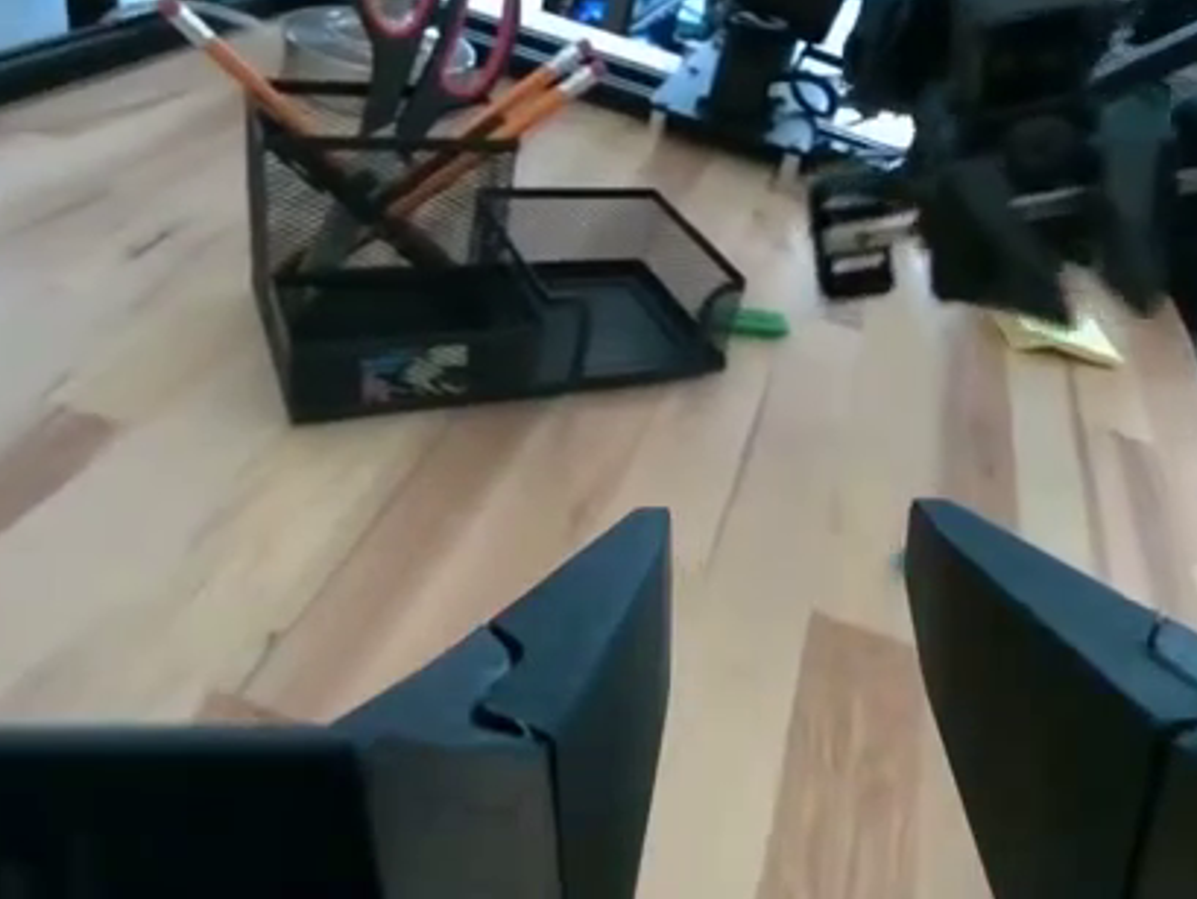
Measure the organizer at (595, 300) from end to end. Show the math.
Actual size ≈ 21.8 cm
Edges: (253, 265), (730, 265)
Size in pixels = 730 - 253 = 477 px
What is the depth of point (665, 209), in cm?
51.7
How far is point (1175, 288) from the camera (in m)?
0.724
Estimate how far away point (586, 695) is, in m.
0.065
